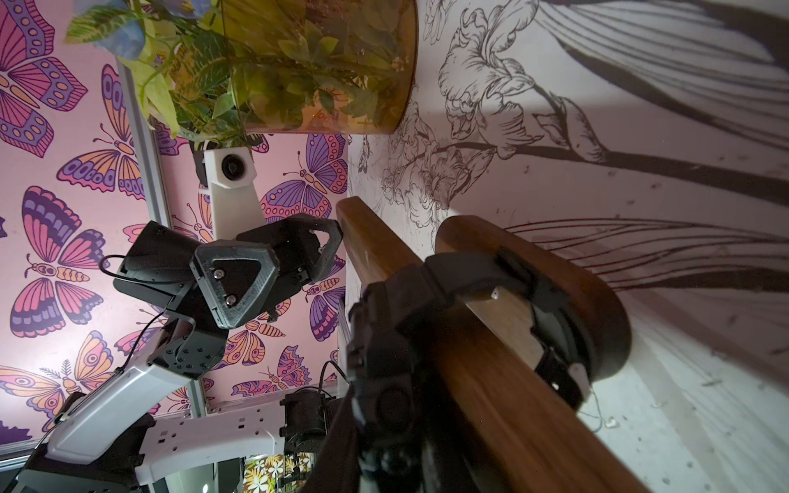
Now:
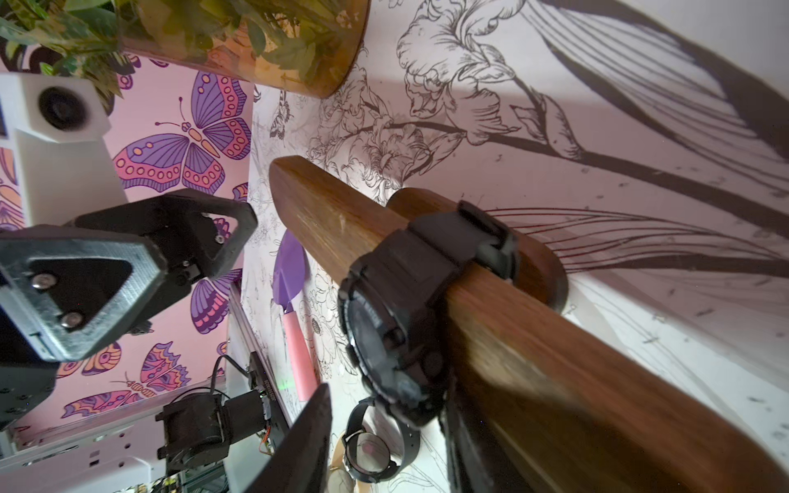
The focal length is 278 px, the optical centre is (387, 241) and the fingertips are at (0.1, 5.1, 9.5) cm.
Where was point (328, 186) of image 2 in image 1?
[365, 223]
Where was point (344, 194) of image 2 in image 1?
[374, 231]
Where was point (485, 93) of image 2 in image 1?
[509, 106]
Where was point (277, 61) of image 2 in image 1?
[351, 112]
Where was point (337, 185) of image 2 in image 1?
[373, 222]
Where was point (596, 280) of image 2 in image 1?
[635, 302]
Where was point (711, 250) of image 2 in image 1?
[780, 263]
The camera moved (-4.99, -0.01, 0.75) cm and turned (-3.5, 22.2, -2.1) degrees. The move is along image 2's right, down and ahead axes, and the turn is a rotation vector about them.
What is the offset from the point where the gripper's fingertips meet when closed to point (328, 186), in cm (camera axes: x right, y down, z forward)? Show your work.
In image 1: (365, 223)
Lens distortion: small
With the camera's turn undone = (365, 223) rotated by (3.5, -22.2, 2.1) degrees = (248, 199)
Parallax in x = 248 - 328 = -80 px
Pixels from centre = 248 - 387 = -139 px
Depth = (focal length × move right - pixels from centre × move ahead) / parallax = (278 × (-4.99) - (-139) × 0.75) / (-80) = (-1387.22 - (-104.25)) / (-80) = -1282.97 / (-80) = 16.0 cm
Right of the camera ≈ -3.4 cm
Down from the camera ≈ -3.0 cm
From the fingertips = (right, down, depth) - fingertips = (-3.4, -3.0, 16.0) - (0.1, 5.1, 9.5) = (-3.5, -8.1, 6.5) cm
Between the fingers? no
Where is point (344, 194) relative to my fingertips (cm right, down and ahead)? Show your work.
In image 1: (374, 231)
Lens distortion: small
With the camera's turn undone = (374, 231) rotated by (3.5, -22.2, 2.1) degrees = (259, 209)
Parallax in x = 259 - 344 = -85 px
Pixels from centre = 259 - 387 = -128 px
Depth = (focal length × move right - pixels from centre × move ahead) / parallax = (278 × (-4.99) - (-128) × 0.75) / (-85) = (-1387.22 - (-96)) / (-85) = -1291.22 / (-85) = 15.2 cm
Right of the camera ≈ -2.3 cm
Down from the camera ≈ -2.4 cm
From the fingertips = (right, down, depth) - fingertips = (-2.3, -2.4, 15.2) - (0.1, 5.1, 9.5) = (-2.4, -7.5, 5.7) cm
Between the fingers? no
